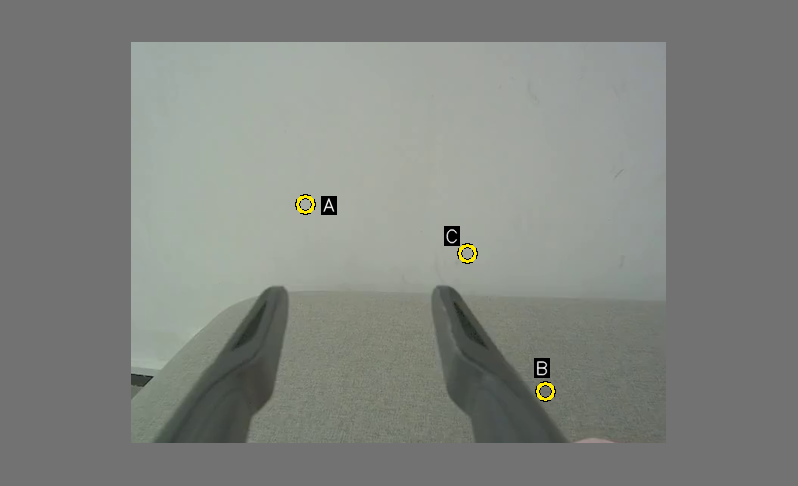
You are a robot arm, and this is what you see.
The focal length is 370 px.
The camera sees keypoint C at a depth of 588 mm.
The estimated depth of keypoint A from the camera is 594 mm.
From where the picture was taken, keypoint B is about 295 mm away.
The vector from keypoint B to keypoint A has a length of 438 mm.
